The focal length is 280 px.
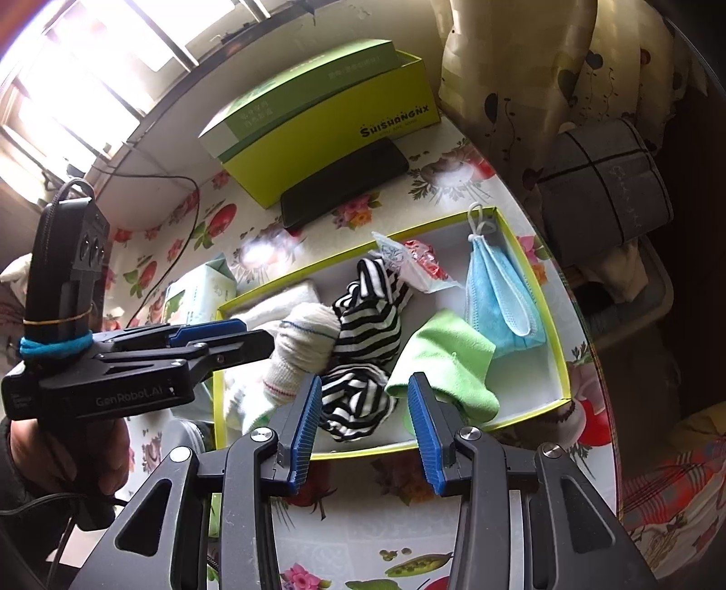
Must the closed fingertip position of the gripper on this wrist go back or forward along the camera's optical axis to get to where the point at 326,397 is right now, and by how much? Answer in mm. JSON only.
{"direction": "forward", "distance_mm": 61}

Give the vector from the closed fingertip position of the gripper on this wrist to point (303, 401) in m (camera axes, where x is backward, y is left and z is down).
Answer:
(0.031, 0.023, -0.002)

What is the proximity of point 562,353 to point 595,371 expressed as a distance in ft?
0.16

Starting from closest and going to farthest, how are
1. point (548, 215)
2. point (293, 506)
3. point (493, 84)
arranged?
point (293, 506) → point (493, 84) → point (548, 215)

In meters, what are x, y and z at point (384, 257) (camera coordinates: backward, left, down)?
(-0.193, -0.015, -0.036)

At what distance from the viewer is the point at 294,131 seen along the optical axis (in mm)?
271

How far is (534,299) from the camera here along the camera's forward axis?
16.3cm

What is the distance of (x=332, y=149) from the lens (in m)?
0.31

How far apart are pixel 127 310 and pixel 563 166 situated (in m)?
0.91

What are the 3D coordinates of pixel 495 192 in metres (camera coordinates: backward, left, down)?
(-0.228, -0.127, -0.110)

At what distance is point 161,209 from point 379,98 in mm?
535

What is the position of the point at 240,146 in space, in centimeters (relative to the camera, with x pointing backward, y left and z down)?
(-26.5, 14.3, -19.0)

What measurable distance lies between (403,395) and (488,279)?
9.7 cm

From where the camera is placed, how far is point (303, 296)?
0.24 metres

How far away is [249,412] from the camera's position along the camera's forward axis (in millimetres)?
196

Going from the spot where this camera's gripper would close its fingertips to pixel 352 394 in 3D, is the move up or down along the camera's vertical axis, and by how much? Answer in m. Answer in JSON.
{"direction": "down", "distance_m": 0.022}

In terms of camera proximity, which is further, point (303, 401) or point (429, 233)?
point (429, 233)

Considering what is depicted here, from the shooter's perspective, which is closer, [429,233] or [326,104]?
[429,233]

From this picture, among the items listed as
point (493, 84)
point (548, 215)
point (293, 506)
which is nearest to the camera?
point (293, 506)

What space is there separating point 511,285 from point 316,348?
0.14 meters

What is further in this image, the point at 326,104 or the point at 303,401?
the point at 326,104

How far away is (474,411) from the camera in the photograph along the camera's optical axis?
0.442 ft

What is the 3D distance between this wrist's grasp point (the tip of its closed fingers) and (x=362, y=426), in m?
0.07

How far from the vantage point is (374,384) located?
18.6cm

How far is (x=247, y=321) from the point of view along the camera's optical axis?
0.25 meters

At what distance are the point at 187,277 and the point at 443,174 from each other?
308mm

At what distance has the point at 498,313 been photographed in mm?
168
